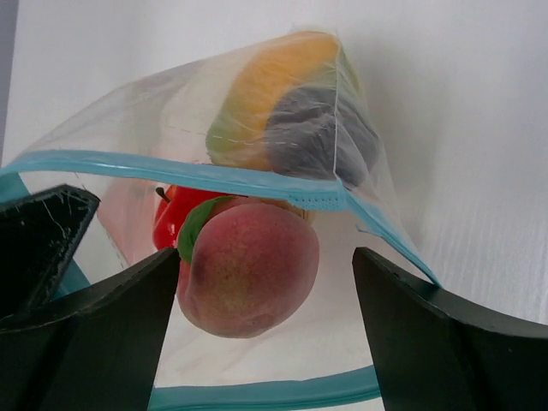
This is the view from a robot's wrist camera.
[request] How close are the fingertips to the peach at pixel (x=248, y=274), distance-wise?
[reply] ~2.0 centimetres
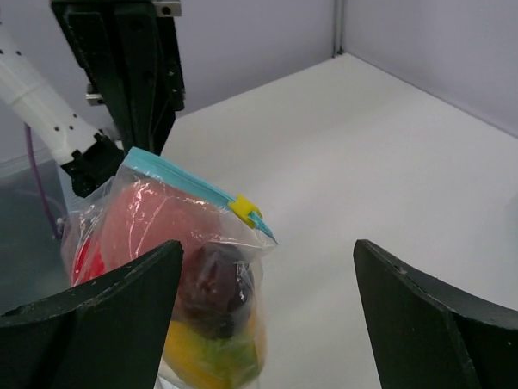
[request] How close are the fingertips to the mango at pixel (x=207, y=357), distance-wise?
[reply] ~8.2 centimetres
